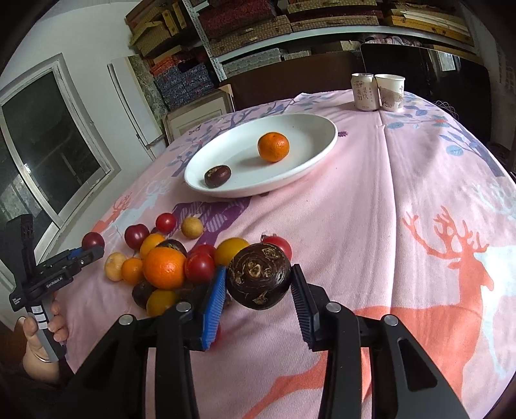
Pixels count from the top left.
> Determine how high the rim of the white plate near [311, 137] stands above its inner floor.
~3 centimetres
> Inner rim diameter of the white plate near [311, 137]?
~24 centimetres
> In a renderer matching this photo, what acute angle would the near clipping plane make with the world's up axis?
~38 deg
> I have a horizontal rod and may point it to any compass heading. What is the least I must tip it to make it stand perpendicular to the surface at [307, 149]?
~87 deg
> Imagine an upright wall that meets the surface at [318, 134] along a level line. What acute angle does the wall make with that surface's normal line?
~34 deg
